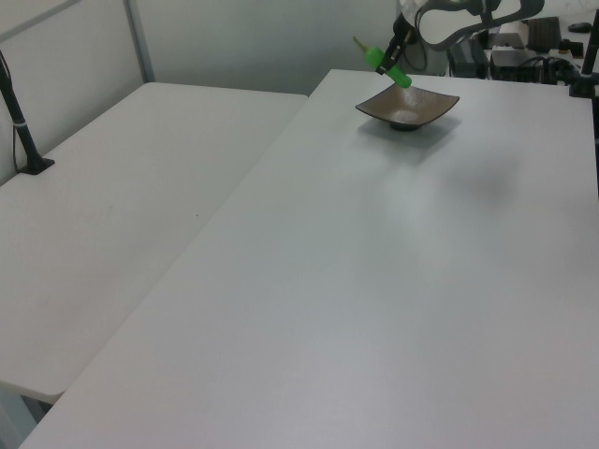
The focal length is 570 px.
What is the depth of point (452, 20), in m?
1.112
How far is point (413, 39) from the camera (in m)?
1.326
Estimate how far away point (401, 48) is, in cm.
135.1
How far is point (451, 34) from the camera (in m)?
1.128
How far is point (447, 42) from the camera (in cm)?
114.7
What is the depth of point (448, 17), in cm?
111.5
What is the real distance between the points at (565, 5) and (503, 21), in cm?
10.6
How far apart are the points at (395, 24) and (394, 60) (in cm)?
8.0
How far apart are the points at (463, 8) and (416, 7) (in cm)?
18.1
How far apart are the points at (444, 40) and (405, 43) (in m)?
0.206
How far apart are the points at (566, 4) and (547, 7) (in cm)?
3.0
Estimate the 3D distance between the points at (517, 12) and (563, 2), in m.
0.077
